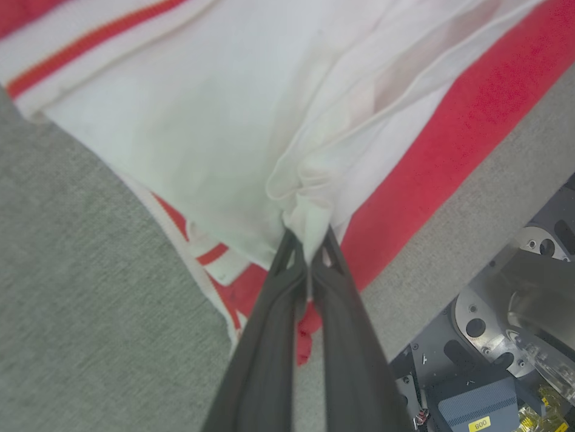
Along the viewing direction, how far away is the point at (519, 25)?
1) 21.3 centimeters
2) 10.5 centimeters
2) 10.5 centimeters

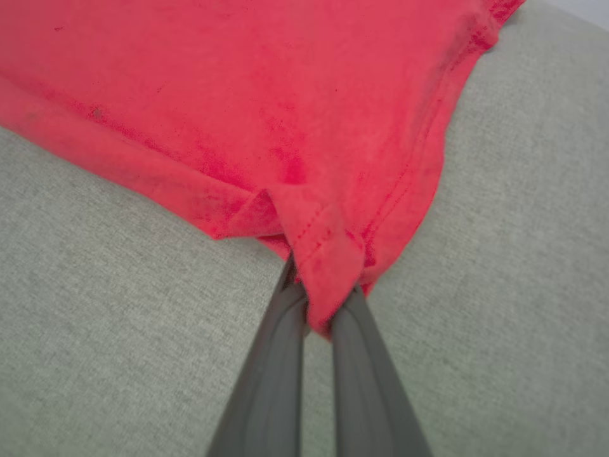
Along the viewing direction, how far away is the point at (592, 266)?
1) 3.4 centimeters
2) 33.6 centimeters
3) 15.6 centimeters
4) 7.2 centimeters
3) 15.6 centimeters

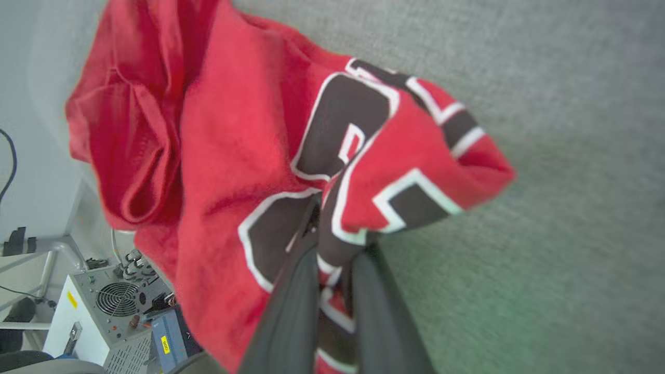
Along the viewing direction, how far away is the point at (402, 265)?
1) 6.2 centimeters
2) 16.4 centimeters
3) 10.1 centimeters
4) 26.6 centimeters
3) 10.1 centimeters

